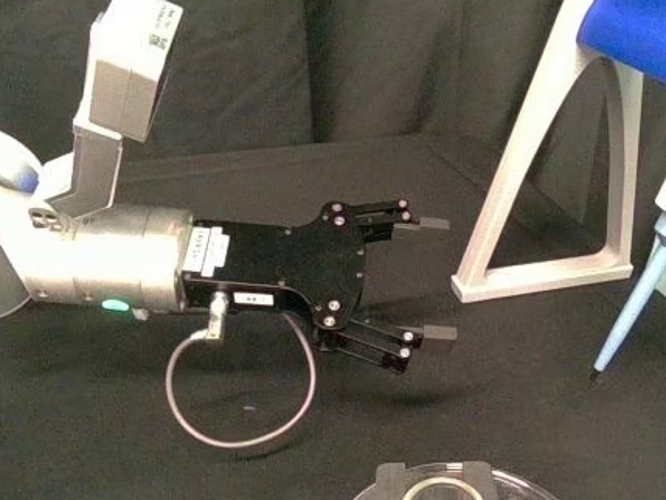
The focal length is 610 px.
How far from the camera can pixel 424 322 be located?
47.7 cm

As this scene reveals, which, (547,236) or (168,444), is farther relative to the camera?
(547,236)

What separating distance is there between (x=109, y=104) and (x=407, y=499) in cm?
18.0

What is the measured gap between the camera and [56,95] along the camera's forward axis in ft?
2.276

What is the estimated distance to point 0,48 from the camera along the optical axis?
66.0 cm

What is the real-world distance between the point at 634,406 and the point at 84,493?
0.352 metres

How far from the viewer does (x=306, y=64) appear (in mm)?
717

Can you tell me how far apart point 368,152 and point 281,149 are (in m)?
0.105

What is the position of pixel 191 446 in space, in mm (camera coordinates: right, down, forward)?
(-86, 120, 374)

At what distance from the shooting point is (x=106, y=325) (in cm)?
47.5

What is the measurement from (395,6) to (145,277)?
514mm

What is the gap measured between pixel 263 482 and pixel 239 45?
0.494 metres

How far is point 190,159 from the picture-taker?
738 mm

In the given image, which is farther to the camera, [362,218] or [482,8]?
[482,8]

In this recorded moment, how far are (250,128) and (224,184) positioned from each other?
96mm

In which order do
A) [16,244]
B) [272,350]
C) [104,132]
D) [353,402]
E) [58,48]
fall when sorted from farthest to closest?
[58,48]
[272,350]
[353,402]
[16,244]
[104,132]

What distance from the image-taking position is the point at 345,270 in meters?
0.339

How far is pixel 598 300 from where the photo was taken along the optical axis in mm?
498

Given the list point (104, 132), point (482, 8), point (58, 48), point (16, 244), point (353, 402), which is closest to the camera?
point (104, 132)

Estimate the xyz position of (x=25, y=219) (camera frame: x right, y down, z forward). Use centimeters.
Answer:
(-15.0, -1.4, 31.5)

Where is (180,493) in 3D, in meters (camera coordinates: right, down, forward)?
(-0.086, 0.138, 0.346)

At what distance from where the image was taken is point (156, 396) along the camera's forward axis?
411mm

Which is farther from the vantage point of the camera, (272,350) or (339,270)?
(272,350)
